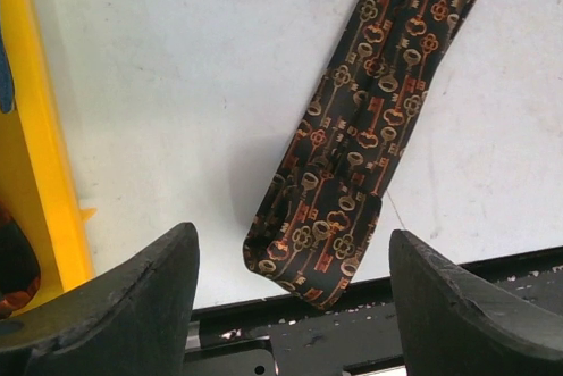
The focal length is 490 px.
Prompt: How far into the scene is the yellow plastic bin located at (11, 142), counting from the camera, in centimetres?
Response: 25.8

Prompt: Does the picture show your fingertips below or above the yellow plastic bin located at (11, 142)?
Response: below

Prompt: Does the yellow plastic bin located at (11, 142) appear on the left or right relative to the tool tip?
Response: left

